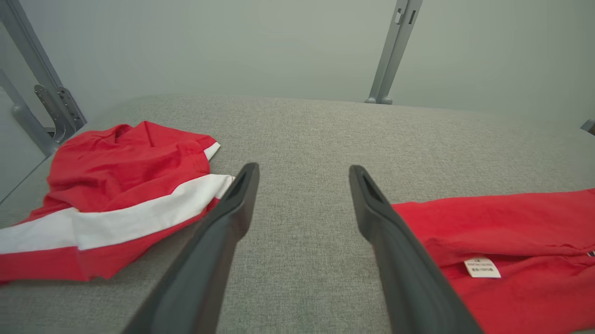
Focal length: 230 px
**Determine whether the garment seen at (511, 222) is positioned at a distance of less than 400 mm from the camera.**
yep

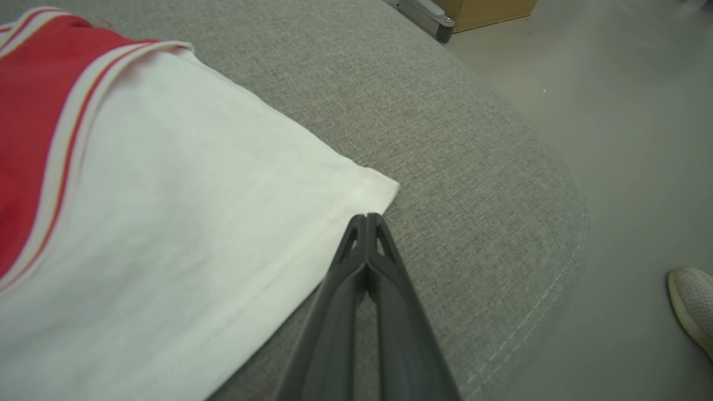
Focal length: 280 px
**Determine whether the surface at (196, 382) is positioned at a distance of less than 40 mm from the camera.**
nope

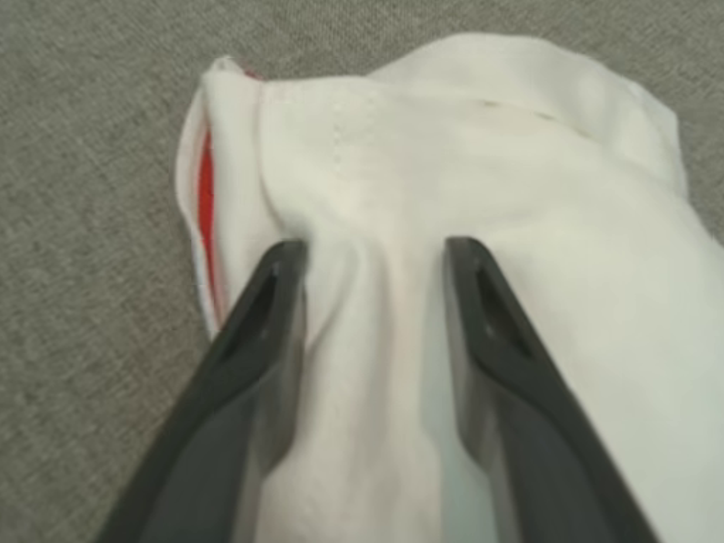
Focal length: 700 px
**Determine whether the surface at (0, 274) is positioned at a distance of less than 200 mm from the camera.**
yep

